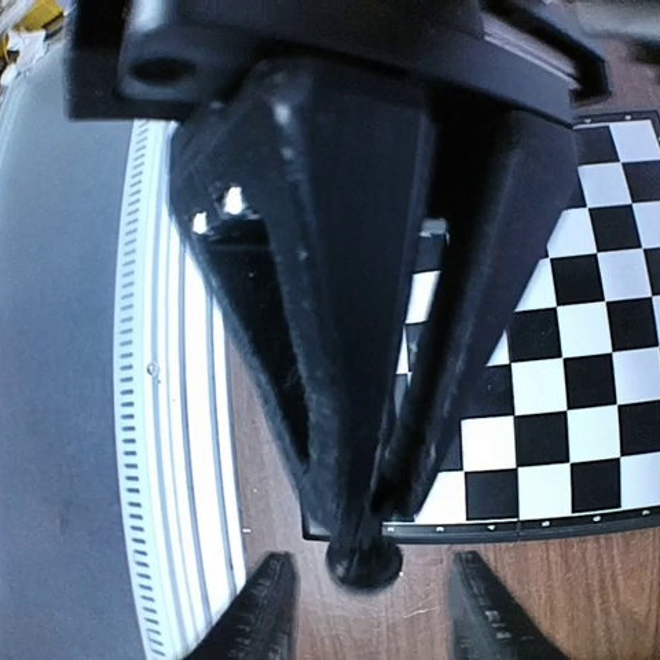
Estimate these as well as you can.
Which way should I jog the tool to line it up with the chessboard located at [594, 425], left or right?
right
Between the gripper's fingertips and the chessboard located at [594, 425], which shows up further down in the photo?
the gripper's fingertips
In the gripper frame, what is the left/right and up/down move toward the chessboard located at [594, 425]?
13.3 cm to the right; 6.6 cm down
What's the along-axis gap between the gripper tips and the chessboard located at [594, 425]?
14.2 cm
